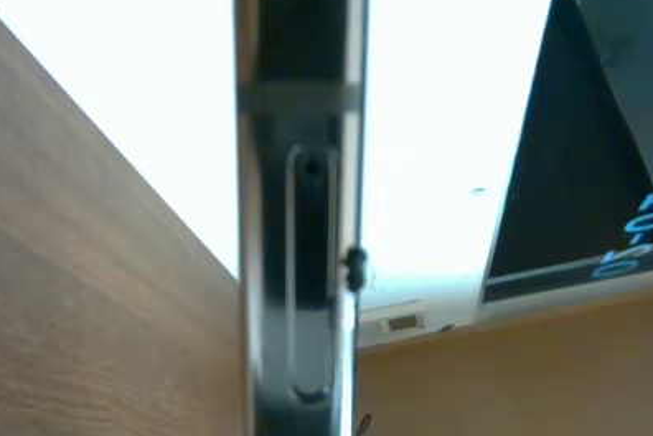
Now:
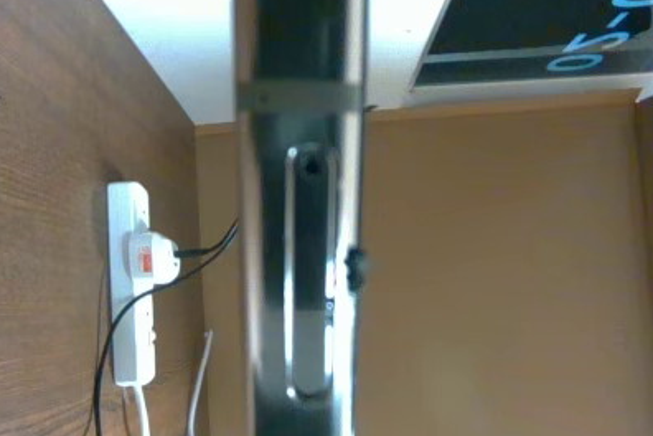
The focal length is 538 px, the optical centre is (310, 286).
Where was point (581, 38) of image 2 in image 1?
[612, 252]
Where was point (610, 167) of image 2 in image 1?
out of view
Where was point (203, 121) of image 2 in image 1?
hidden
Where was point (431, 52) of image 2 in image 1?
[490, 276]
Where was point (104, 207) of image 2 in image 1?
out of view
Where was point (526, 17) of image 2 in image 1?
[560, 247]
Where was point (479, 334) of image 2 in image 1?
out of view
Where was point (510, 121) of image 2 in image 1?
[571, 320]
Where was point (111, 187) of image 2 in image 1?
hidden
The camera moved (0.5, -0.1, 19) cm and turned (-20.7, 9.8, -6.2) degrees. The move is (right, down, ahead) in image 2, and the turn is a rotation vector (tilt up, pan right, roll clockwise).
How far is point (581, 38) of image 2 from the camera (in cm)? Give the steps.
Match in image 1: (612, 252)
Lens distortion: small
Corrected for the turn = (612, 252) rotated by (20.7, -9.8, 6.2) degrees = (531, 84)
Parallax in x = 531 - 581 = -50 px
Pixels from centre = 531 - 310 = 221 px
Depth = (focal length × move right - pixels from centre × move ahead) / parallax = (538 × 0.5 - 221 × 19) / (-50) = (269 - 4199) / (-50) = -3930 / (-50) = 78.6 cm
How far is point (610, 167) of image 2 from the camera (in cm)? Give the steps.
Match in image 1: out of view, so can't triangulate
Depth ≈ 87.4 cm
